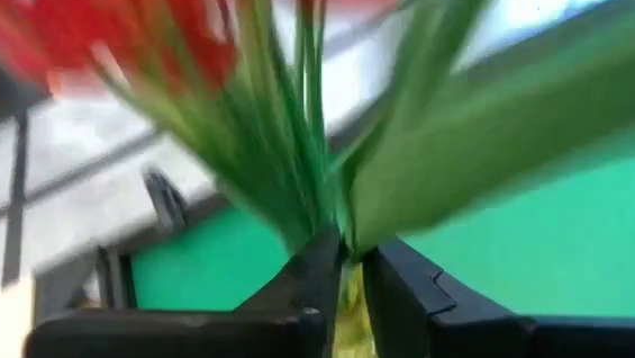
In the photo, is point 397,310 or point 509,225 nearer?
point 397,310

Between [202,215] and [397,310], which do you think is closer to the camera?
[397,310]

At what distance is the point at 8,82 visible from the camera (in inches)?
89.84

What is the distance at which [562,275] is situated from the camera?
0.25 m

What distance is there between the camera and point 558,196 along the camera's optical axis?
285 mm

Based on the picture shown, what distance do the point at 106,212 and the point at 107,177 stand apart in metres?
0.20

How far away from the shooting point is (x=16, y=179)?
5.650 ft

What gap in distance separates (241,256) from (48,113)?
89.26 inches

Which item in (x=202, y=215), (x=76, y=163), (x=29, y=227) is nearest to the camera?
(x=202, y=215)

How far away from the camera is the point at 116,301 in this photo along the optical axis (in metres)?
0.28

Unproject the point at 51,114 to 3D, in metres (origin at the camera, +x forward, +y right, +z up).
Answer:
(1.991, -1.497, 0.363)

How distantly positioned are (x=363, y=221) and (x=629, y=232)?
26.8 centimetres

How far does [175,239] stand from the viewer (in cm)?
32.7

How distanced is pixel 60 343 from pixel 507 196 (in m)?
0.31

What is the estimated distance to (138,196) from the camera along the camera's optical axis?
1.49 m

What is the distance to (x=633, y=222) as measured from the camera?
26.4cm

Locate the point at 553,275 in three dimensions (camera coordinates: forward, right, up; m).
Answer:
(0.253, 0.163, -0.066)
